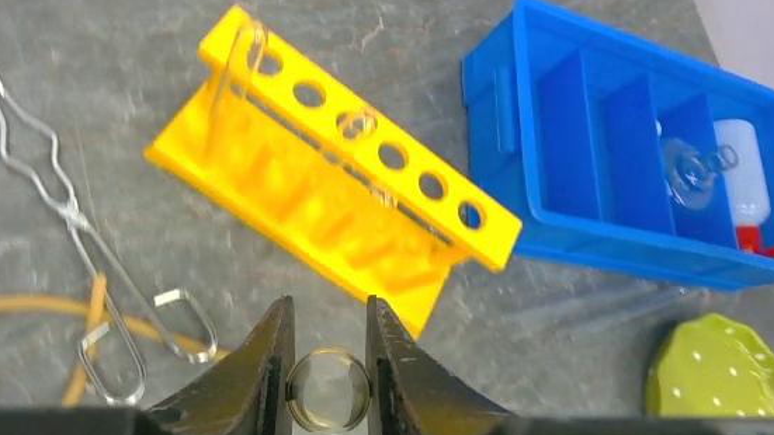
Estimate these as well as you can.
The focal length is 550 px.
Laying a cloth over one half of the frame, right or left, which half leaves the part of the blue bin at (556, 143) uncovered?
(a) right
(b) left
(b)

Suppose the squeeze bottle at (742, 178) gets nudged to the left in the picture; would it end up more centred?
(a) yes
(b) no
(a)

